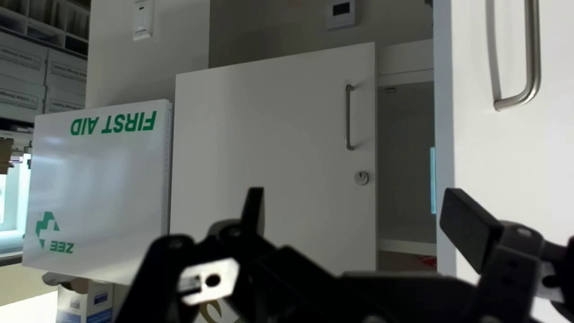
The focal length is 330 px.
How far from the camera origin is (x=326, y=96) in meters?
0.557

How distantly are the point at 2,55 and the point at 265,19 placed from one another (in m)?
2.755

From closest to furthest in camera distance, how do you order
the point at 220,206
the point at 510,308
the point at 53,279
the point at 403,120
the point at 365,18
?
the point at 510,308
the point at 220,206
the point at 403,120
the point at 365,18
the point at 53,279

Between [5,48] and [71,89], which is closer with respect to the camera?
[5,48]

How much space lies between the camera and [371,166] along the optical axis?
0.515m

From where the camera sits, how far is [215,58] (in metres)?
0.878

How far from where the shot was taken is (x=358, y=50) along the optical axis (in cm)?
54.1

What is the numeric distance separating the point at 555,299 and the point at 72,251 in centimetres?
97.4

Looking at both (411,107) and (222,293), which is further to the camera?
(411,107)

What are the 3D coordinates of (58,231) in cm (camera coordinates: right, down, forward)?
(-60.1, 17.9, 85.7)

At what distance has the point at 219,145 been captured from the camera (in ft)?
2.161

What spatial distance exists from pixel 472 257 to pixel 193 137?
2.068 ft

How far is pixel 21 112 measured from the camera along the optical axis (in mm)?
2707

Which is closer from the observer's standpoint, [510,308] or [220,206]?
[510,308]

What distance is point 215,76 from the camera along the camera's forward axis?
2.238ft

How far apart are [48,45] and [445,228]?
3632 mm

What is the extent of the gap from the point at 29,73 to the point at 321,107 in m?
3.182

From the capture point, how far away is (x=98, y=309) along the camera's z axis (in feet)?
3.119

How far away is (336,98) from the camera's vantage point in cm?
54.9

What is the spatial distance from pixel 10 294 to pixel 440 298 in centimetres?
273.1

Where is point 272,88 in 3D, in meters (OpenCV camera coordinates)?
(-0.033, -0.139, 0.612)

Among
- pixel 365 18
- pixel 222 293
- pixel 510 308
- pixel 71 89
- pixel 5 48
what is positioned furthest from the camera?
pixel 71 89

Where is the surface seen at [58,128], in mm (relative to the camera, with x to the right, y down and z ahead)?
(-629, -92, 894)
